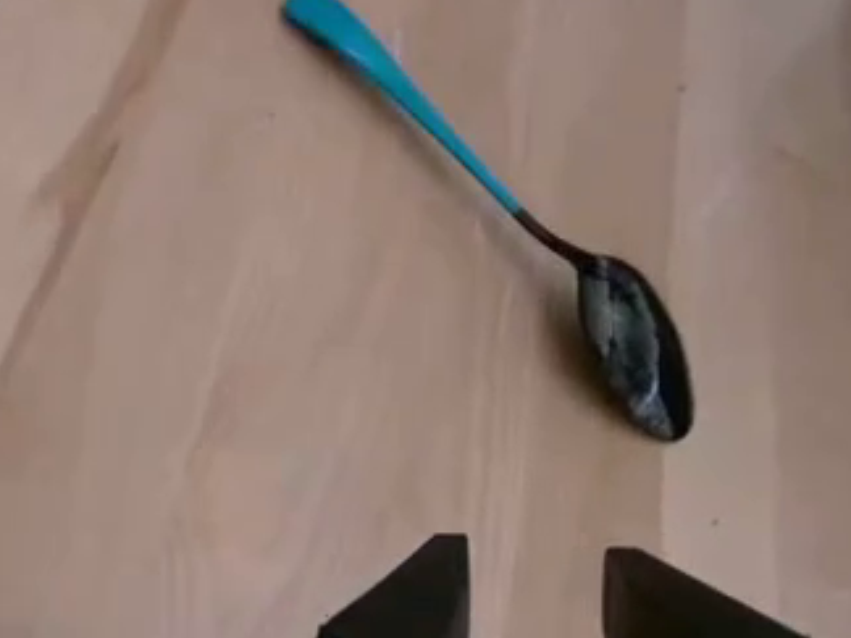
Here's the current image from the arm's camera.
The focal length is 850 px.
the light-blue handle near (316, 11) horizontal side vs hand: left
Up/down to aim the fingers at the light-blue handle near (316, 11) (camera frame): up
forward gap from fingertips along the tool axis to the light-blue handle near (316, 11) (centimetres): 21.8
